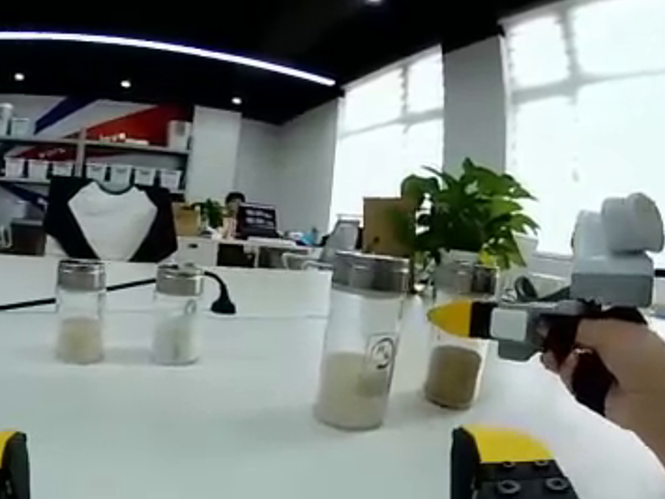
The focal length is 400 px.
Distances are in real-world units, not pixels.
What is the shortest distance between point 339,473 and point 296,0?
357.4 cm

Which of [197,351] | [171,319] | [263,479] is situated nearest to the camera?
[263,479]

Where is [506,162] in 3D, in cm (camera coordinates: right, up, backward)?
(128.2, 61.6, -259.9)

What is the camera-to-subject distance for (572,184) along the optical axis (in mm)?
2190

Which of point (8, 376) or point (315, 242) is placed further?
point (315, 242)

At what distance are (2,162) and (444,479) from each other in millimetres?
4015

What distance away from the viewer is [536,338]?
0.773ft

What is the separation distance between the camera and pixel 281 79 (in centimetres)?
486.9

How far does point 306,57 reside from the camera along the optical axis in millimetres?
4006

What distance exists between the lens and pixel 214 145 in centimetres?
513.1

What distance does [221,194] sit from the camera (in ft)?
17.076

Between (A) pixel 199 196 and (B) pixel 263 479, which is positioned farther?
(A) pixel 199 196

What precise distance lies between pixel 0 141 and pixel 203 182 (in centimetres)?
286.5

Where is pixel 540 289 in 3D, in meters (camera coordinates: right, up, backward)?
(0.587, -0.103, -0.982)

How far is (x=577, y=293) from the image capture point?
0.241m

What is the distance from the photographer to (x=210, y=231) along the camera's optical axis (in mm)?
3034

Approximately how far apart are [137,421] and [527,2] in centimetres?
322.6
